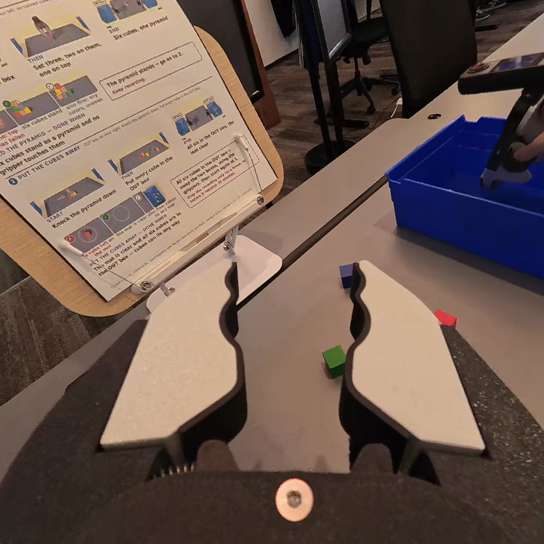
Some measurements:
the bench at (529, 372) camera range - 30.6 cm.
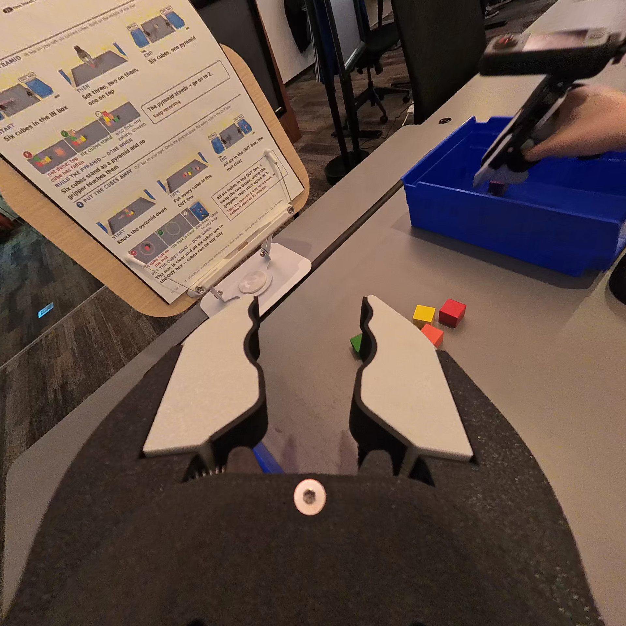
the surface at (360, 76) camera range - 336.1 cm.
